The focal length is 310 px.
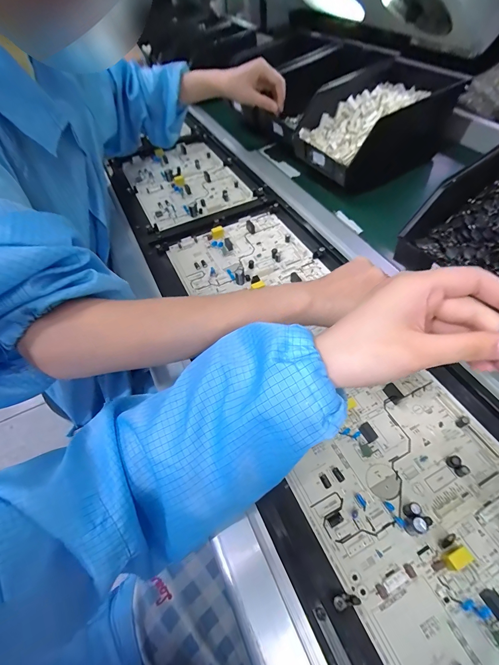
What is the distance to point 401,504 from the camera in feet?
0.907

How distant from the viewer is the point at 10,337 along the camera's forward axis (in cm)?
23.7

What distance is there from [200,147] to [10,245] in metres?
0.629

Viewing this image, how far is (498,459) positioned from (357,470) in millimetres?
133

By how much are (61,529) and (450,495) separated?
318 millimetres

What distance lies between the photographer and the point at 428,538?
261mm

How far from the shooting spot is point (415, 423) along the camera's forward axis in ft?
1.045

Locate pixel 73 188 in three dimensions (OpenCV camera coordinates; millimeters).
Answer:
(-201, -164, 352)

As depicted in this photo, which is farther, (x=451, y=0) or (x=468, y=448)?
(x=451, y=0)

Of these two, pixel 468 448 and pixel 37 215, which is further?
pixel 468 448

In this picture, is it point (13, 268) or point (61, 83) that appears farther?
point (61, 83)

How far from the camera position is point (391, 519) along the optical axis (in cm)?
27.0

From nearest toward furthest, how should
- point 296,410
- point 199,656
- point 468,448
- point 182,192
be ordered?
point 296,410 < point 468,448 < point 199,656 < point 182,192

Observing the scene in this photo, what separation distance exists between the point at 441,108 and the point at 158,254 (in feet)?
1.615

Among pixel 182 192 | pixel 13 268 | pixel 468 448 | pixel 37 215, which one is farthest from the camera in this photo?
pixel 182 192

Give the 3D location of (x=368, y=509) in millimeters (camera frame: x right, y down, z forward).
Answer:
(107, 159, 276)

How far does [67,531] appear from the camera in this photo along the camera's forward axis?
0.215m

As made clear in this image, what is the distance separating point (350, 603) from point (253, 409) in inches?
7.05

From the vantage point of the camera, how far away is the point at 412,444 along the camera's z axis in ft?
1.004

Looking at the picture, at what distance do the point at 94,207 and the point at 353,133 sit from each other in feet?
1.469

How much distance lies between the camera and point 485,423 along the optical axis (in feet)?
1.036

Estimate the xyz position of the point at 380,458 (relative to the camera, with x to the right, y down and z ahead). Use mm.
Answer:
(127, 123, 300)

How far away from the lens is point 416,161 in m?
0.551
